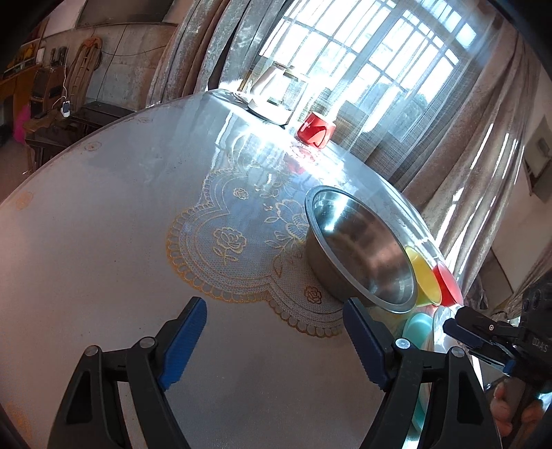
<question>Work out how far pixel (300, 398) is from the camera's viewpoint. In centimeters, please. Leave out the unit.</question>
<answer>13.0</answer>
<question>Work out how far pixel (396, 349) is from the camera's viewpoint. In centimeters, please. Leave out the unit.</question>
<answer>6.6</answer>
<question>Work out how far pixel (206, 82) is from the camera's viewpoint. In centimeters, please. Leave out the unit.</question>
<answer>71.0</answer>
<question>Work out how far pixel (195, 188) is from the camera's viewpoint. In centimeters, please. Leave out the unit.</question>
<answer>22.4</answer>
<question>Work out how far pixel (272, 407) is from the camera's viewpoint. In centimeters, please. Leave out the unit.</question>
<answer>11.7</answer>
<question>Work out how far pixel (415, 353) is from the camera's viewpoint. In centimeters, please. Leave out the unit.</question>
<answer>6.0</answer>
